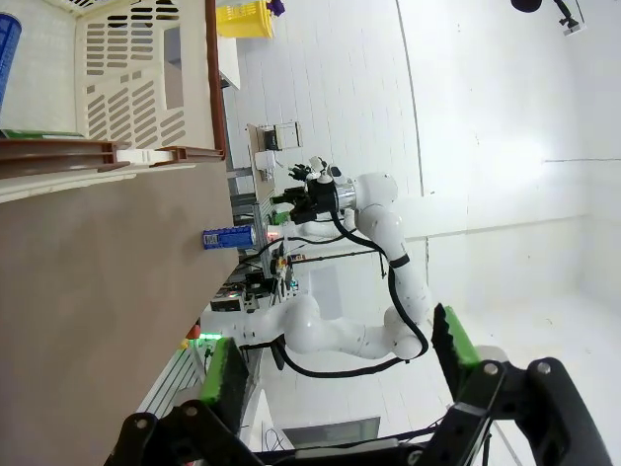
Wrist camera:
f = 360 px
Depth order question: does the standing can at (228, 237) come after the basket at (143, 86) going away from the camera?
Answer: Yes
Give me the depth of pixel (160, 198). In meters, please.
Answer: Estimated at 0.654 m.
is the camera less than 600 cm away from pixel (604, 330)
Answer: Yes
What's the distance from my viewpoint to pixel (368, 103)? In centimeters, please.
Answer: Pixel (368, 103) sits about 400.0 cm away.
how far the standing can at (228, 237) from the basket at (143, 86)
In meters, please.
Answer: ~0.538 m
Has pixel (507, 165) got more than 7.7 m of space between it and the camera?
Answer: No
